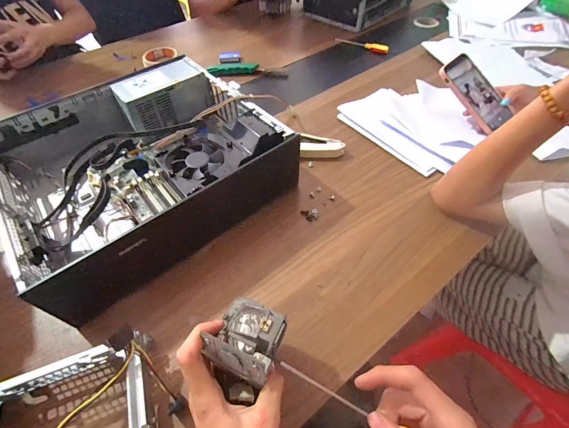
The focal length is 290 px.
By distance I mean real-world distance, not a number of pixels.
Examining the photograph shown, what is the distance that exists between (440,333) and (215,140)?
103.1 centimetres

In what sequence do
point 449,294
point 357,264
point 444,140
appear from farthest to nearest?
point 449,294, point 444,140, point 357,264

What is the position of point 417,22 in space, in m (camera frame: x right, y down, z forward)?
(0.402, -0.583, 0.913)

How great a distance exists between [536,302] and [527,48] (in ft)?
1.976

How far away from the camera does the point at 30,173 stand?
0.482 metres

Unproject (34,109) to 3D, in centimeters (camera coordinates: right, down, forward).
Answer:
(-42.3, -17.7, 47.6)

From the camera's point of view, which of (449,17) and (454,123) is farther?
(449,17)

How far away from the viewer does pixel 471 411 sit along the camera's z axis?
0.983 m

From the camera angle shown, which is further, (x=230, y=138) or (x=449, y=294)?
(x=449, y=294)

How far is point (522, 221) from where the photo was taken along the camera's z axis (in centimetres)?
38.9

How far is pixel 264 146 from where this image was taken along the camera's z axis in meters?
0.421

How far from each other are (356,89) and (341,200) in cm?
33.3

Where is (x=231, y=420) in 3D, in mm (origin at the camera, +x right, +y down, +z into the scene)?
(-43, 167, 239)

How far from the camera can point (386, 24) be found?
1.018 metres

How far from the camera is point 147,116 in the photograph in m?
0.505

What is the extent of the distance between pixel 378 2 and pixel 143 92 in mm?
828

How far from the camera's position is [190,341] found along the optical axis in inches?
9.61

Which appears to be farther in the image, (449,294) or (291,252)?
(449,294)

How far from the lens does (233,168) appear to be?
40.4 cm

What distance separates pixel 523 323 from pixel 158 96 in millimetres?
780

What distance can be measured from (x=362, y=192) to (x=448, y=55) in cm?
56.0

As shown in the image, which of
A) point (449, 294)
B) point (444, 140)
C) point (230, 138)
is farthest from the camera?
point (449, 294)

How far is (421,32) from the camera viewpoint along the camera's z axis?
921 mm
